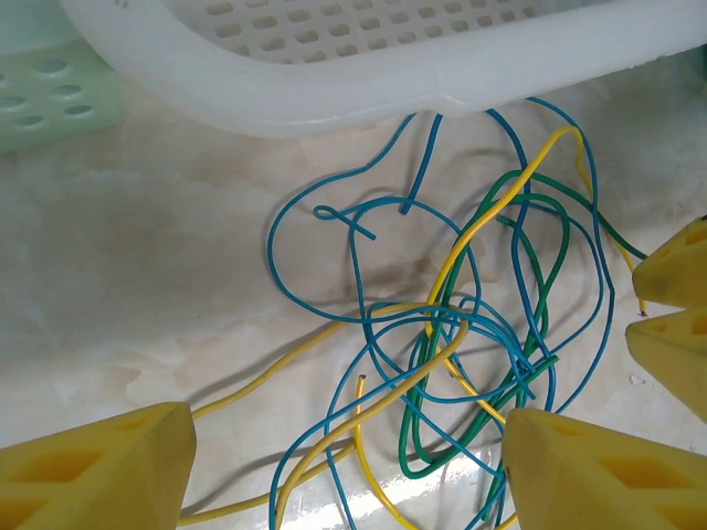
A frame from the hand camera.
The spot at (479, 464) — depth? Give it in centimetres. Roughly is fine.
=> 19 centimetres
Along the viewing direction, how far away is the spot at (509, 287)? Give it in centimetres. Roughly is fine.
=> 22 centimetres
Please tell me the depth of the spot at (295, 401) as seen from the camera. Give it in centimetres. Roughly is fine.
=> 18 centimetres
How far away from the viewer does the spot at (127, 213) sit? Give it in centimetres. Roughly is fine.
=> 16 centimetres
